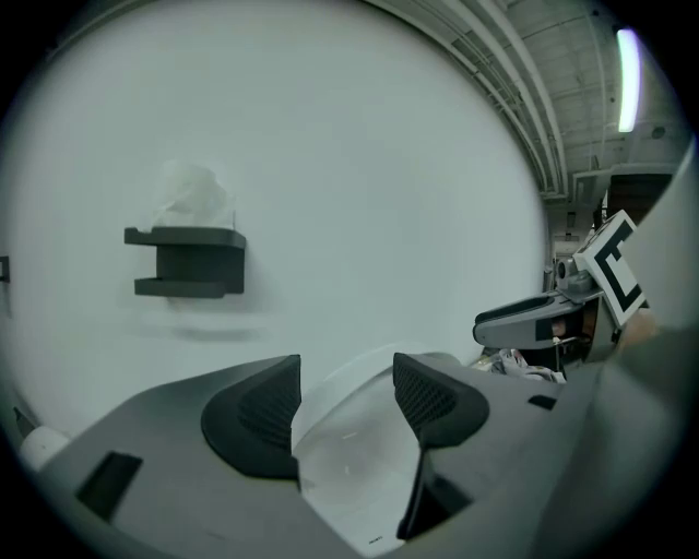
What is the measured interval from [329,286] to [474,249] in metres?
0.569

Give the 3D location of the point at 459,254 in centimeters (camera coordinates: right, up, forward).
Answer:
(37.4, 7.3, 48.6)

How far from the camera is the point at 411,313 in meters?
0.419

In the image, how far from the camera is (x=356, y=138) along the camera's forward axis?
1.015 ft

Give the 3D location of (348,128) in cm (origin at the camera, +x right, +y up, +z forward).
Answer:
(0.4, 33.8, 29.9)

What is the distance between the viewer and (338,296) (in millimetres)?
333

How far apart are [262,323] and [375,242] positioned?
0.282m

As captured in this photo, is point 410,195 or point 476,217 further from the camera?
point 476,217

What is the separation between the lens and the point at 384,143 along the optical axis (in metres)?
0.338

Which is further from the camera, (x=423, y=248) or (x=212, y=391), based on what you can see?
(x=423, y=248)

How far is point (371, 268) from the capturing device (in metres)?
0.357

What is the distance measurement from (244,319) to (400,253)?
0.363m

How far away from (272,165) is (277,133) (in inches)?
2.93

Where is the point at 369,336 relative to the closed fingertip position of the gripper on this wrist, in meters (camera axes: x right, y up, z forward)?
(0.045, -0.090, 0.264)

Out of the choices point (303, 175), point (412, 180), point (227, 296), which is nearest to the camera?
point (227, 296)

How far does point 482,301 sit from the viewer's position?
59.5 cm

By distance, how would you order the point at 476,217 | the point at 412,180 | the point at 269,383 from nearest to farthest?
the point at 269,383
the point at 412,180
the point at 476,217

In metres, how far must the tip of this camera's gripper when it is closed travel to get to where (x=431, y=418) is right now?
0.065

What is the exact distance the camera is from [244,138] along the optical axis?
0.224 metres

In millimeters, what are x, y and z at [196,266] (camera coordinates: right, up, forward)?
(-257, 16, 221)

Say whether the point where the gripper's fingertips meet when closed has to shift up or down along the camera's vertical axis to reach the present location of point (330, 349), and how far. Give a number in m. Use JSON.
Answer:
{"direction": "down", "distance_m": 0.106}

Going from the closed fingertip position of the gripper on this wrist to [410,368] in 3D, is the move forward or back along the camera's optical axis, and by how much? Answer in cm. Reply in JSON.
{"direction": "back", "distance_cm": 3.6}

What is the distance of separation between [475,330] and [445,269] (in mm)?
374

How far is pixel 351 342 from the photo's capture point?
35.6 centimetres

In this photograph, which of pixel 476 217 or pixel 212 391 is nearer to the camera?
pixel 212 391

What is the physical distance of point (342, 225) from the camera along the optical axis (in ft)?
1.051

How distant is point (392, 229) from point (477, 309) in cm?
55.5
